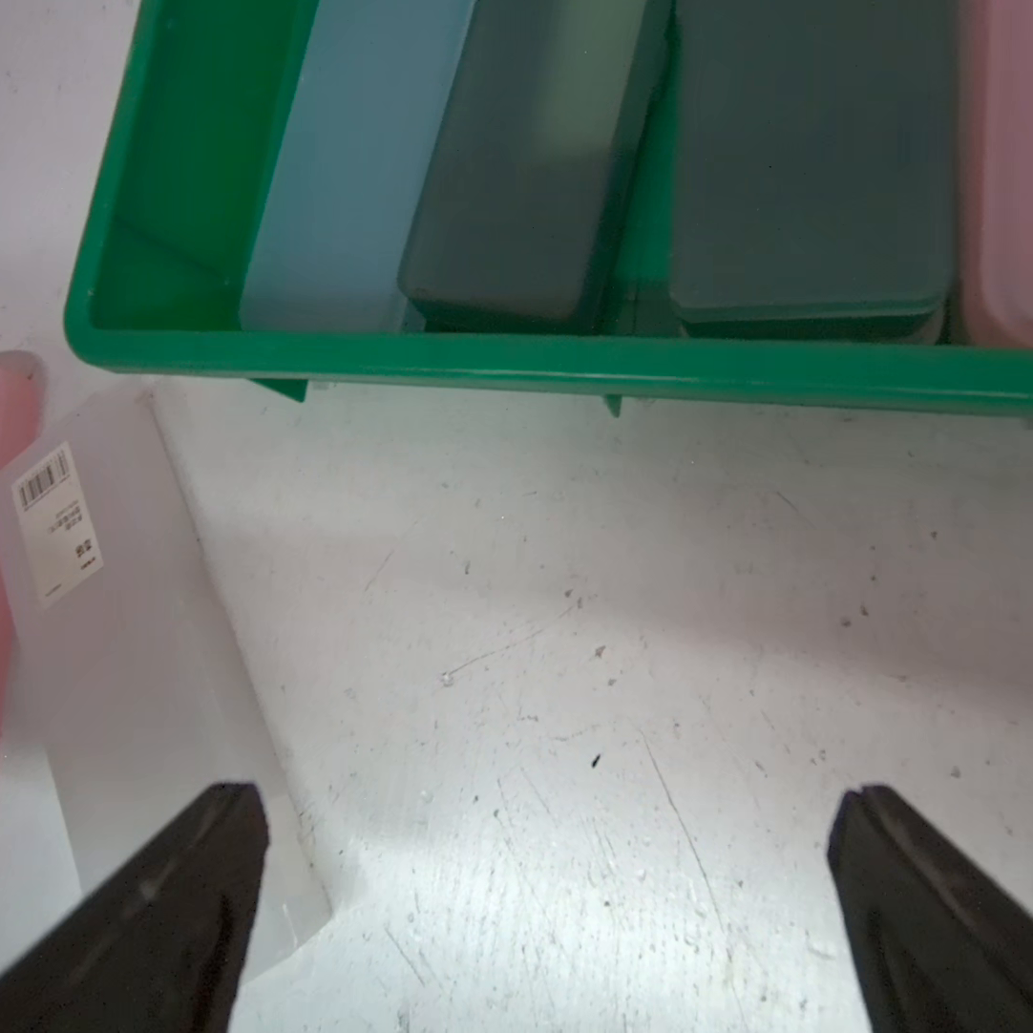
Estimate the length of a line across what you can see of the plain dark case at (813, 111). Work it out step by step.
Real span ≈ 7.5 cm
Edge pixels: (676, 109), (955, 115)
Apparent span = sqrt((955 - 676)^2 + (115 - 109)^2) = 279 px
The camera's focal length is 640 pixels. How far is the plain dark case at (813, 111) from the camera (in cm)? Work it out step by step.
Depth = focal length * real span / apparent span = 640 * 7.5 / 279 = 17.2 cm
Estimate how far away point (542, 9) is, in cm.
23.7
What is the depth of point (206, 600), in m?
0.252
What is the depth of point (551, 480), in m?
0.230
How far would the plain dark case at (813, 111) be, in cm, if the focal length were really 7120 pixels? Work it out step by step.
Depth = focal length * real span / apparent span = 7120 * 7.5 / 279 = 191.4 cm
